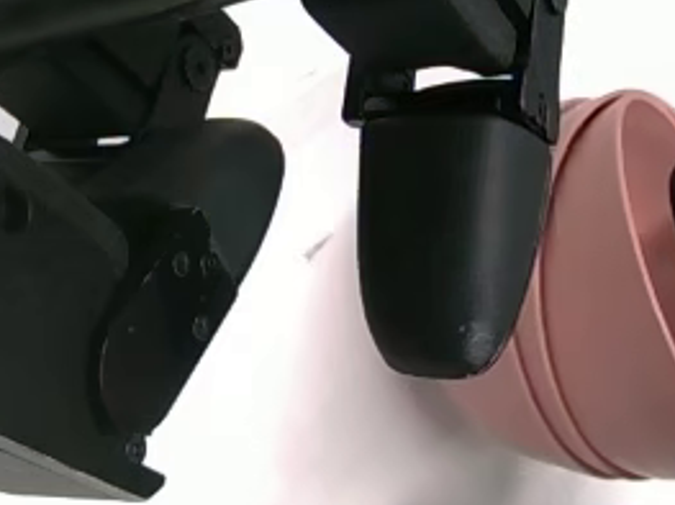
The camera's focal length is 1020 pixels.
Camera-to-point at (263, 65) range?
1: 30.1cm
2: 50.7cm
1
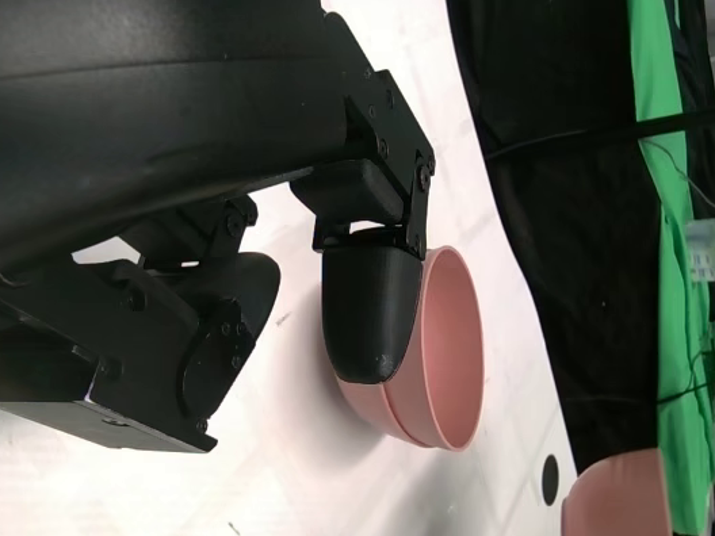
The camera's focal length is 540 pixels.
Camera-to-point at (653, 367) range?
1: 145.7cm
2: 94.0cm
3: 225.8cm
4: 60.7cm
2
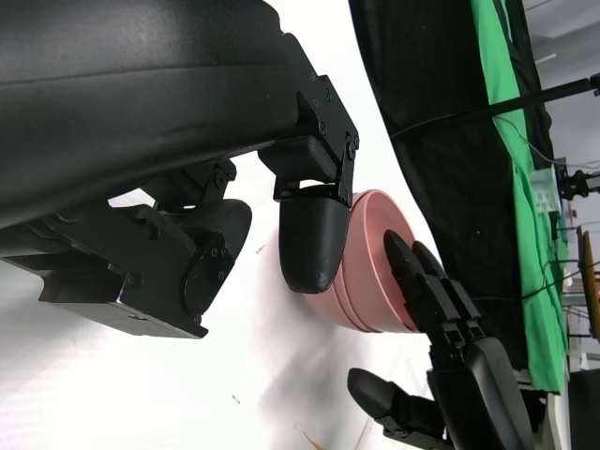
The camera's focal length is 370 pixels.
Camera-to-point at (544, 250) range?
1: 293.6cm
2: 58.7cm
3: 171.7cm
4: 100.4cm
4
